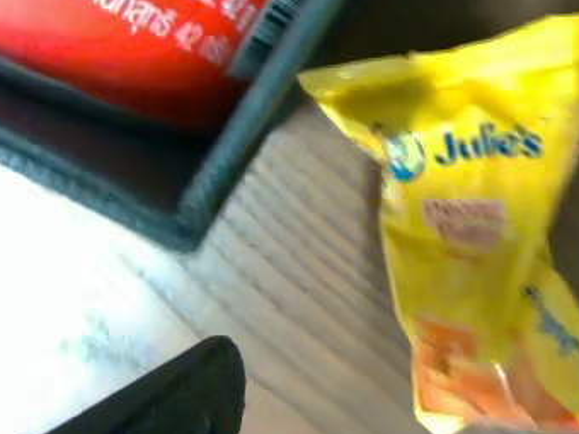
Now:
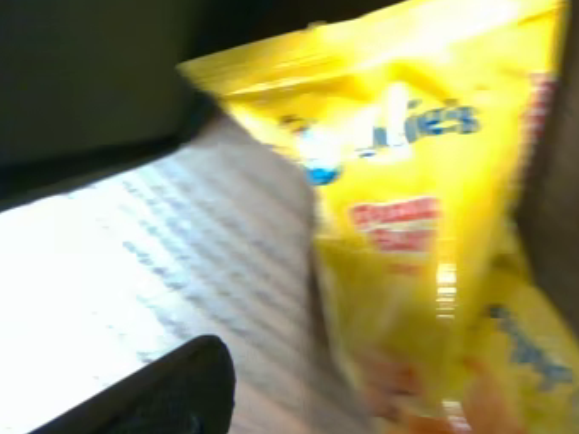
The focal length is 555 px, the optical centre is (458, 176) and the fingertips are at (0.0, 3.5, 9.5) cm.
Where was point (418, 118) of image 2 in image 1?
[489, 138]
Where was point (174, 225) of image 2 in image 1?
[258, 196]
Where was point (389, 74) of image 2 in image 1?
[468, 98]
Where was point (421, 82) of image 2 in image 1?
[494, 108]
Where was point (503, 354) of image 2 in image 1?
[532, 325]
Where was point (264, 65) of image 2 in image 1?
[367, 81]
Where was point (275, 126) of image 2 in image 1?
[367, 130]
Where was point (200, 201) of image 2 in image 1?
[280, 177]
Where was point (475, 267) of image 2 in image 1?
[523, 260]
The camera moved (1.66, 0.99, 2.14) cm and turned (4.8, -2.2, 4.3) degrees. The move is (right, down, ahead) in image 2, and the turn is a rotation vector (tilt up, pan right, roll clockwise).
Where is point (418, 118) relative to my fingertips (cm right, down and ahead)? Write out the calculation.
In image 1: (489, 138)
Lens distortion: small
With the camera's turn undone = (489, 138) rotated by (-4.8, 2.2, -4.3) degrees = (509, 181)
Disparity in x = 509 - 418 = 91 px
Pixels from centre = 509 - 458 = 51 px
Depth = (focal length × move right - pixels from centre × move ahead) / disparity = (555 × 1.66 - 51 × 2.14) / 91 = (921.3 - 109.14) / 91 = 812.16 / 91 = 8.9 cm
Right of the camera = (x - centre x) × depth / focal length = (418 - 458) × 8.9 / 555 = -0.6 cm
Down from the camera = (y - centre y) × depth / focal length = (118 - 176) × 8.9 / 555 = -0.9 cm
From the fingertips = (right, down, depth) - fingertips = (-0.6, -0.9, 8.9) - (0.0, 3.5, 9.5) = (-0.6, -4.4, -0.6) cm
Would closing now pinch that exact spot? no
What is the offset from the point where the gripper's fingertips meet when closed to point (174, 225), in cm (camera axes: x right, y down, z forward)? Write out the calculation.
In image 1: (258, 196)
Lens distortion: small
With the camera's turn undone = (258, 196) rotated by (-4.8, 2.2, -4.3) degrees = (284, 256)
Disparity in x = 284 - 174 = 110 px
Pixels from centre = 284 - 458 = -174 px
Depth = (focal length × move right - pixels from centre × move ahead) / disparity = (555 × 1.66 - (-174) × 2.14) / 110 = (921.3 - (-372.36)) / 110 = 1293.66 / 110 = 11.8 cm
Right of the camera = (x - centre x) × depth / focal length = (174 - 458) × 11.8 / 555 = -6.0 cm
Down from the camera = (y - centre y) × depth / focal length = (225 - 176) × 11.8 / 555 = 1.0 cm
From the fingertips = (right, down, depth) - fingertips = (-6.0, 1.0, 11.8) - (0.0, 3.5, 9.5) = (-6.0, -2.5, 2.3) cm
Would closing now pinch that exact spot? no
